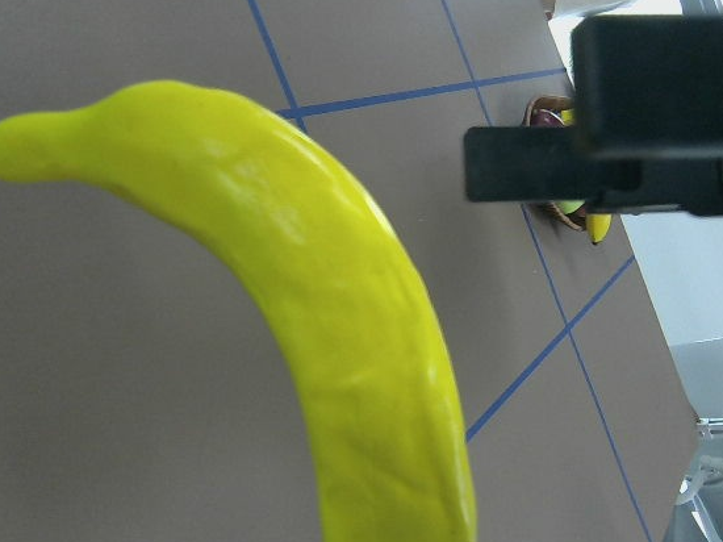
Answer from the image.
estimated depth of the surface at (184, 25): 0.534 m
estimated depth of the surface at (120, 126): 0.131 m
estimated depth of the surface at (166, 63): 0.510 m
